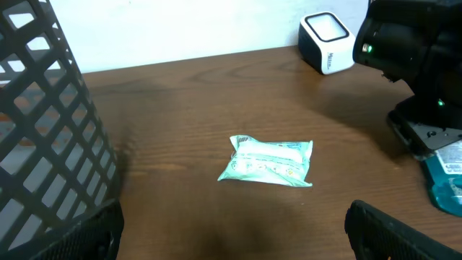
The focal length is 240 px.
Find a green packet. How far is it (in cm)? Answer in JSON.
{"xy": [270, 162], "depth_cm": 31.9}
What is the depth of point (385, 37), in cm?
20.3
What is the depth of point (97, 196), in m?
0.26
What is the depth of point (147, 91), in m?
0.50
